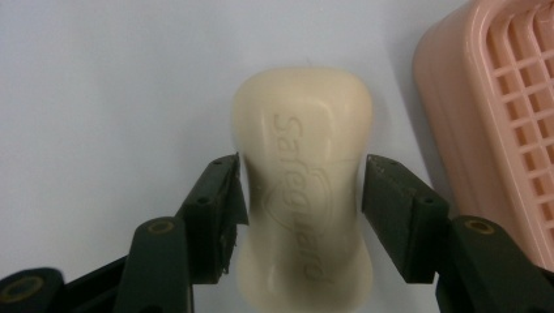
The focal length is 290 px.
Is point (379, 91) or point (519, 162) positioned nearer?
point (519, 162)

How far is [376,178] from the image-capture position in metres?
0.087

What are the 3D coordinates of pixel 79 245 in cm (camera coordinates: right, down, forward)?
(-9.2, 4.2, 13.1)

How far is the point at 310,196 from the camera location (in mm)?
84

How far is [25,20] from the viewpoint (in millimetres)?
123

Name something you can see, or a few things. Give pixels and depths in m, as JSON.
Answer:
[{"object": "cream soap bar", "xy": [303, 170], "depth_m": 0.084}, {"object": "pink slotted soap dish", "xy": [495, 118], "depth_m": 0.080}]

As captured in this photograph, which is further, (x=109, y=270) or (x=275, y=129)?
(x=275, y=129)

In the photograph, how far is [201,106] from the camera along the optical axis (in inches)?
4.79

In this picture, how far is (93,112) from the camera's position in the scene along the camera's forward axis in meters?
0.125

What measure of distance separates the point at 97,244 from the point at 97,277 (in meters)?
0.084

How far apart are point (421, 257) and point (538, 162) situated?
0.081 meters

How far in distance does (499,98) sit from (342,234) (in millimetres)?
60

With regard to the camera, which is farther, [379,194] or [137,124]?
[137,124]

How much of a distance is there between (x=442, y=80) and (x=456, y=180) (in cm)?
3.8

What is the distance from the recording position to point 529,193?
7.9 cm

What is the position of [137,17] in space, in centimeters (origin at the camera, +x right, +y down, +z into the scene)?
(-5.9, -5.9, 12.0)

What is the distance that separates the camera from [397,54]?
0.383 ft

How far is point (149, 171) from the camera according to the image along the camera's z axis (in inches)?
4.94
